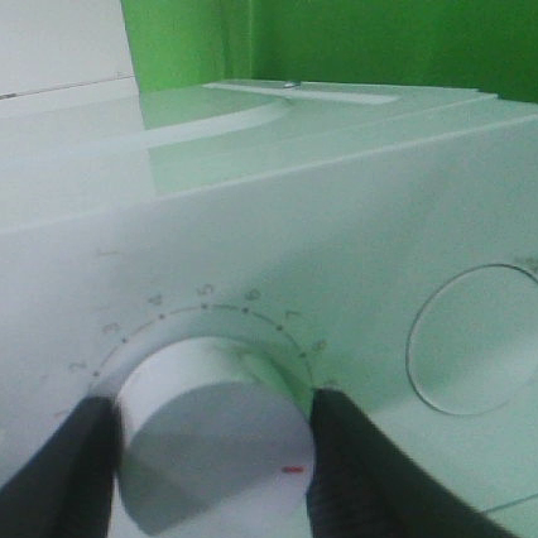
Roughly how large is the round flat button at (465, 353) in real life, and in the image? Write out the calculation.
True span ≈ 3.3 cm
Opposite edges: (421, 398), (537, 282)
Span in the image = √((537 - 421)² + (398 - 282)²) = 164 px
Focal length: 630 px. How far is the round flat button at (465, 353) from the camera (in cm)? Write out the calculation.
Distance = focal length × true span / span in the image = 630 × 3.3 / 164 = 12.7 cm
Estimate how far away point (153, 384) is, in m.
0.106
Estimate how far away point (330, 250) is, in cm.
11.7
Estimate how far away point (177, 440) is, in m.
0.103
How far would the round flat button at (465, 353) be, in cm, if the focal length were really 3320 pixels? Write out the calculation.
Distance = focal length × true span / span in the image = 3320 × 3.3 / 164 = 66.8 cm
